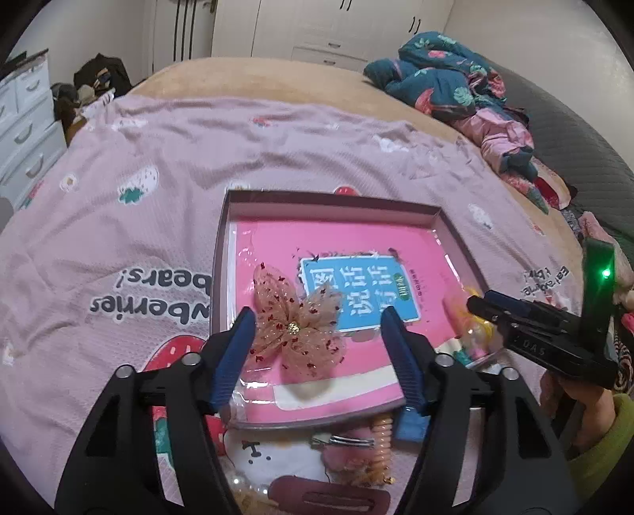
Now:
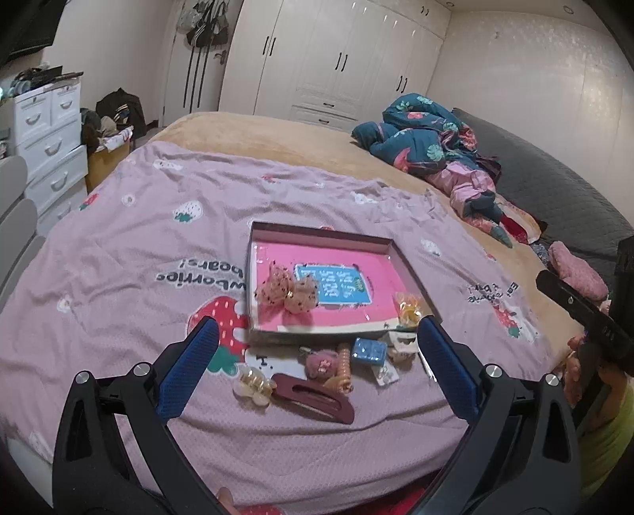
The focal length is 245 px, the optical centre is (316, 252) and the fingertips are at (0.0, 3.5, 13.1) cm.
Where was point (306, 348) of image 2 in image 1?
[323, 434]
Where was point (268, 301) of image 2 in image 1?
[255, 342]
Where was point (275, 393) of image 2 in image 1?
[278, 507]
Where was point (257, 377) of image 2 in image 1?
[246, 492]
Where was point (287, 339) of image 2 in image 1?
[291, 424]
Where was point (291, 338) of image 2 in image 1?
[297, 422]
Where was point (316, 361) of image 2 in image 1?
[341, 459]
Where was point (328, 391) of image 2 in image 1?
[358, 491]
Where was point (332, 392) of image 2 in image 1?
[364, 491]
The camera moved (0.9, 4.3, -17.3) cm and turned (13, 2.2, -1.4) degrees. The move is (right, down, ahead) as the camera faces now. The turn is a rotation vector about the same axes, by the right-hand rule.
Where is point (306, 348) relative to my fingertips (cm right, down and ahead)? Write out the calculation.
Same point in image 1: (323, 434)
Lens distortion: too large to triangulate
Depth by eye ≈ 27.9 cm
Right of the camera ≈ -1.2 cm
Down from the camera ≈ 11.5 cm
Offset = (right, down, depth) - fingertips = (-1.2, 11.5, 27.9) - (0.0, 3.5, 13.1) = (-1.2, 8.0, 14.8) cm
Between the fingers? no
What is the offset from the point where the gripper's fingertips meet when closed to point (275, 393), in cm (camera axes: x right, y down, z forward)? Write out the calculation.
Same point in image 1: (278, 507)
Lens distortion: too large to triangulate
Depth by eye ≈ 22.6 cm
Right of the camera ≈ -4.3 cm
Down from the camera ≈ 15.1 cm
Offset = (right, down, depth) - fingertips = (-4.3, 15.1, 22.6) - (0.0, 3.5, 13.1) = (-4.3, 11.6, 9.5) cm
Between the fingers? no
